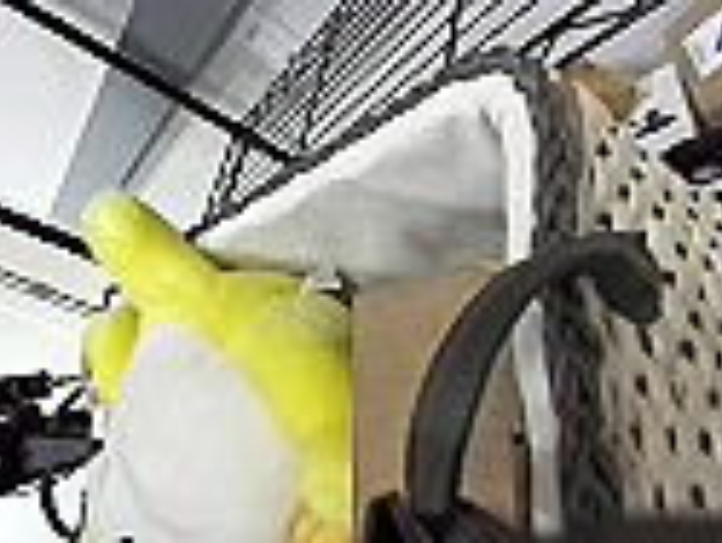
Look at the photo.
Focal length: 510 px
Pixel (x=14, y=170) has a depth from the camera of 1.206 m.
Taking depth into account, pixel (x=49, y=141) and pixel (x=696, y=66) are 1.167 m apart.
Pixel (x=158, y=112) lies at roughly 0.909 m from the camera.
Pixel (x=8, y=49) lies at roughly 0.860 m from the camera.
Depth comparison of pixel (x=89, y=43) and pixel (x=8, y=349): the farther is pixel (x=8, y=349).
